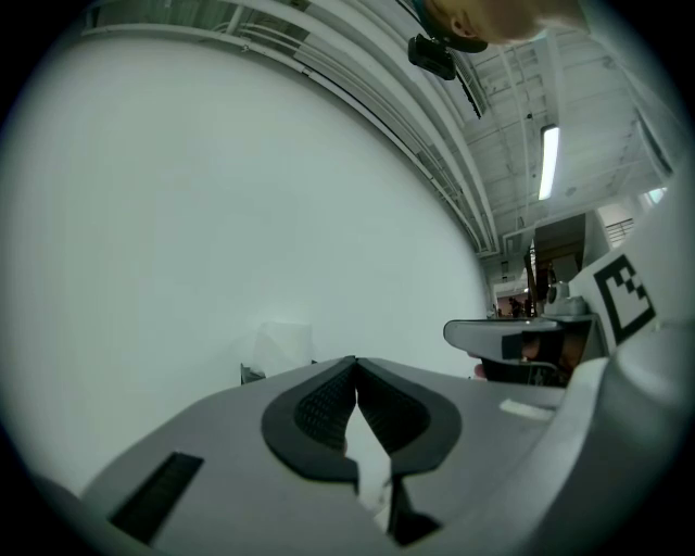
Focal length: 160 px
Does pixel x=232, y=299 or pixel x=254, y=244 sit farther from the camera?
pixel x=254, y=244

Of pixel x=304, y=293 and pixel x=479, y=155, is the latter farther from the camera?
yep

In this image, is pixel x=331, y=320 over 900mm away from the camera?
nope

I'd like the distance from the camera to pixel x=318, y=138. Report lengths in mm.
585

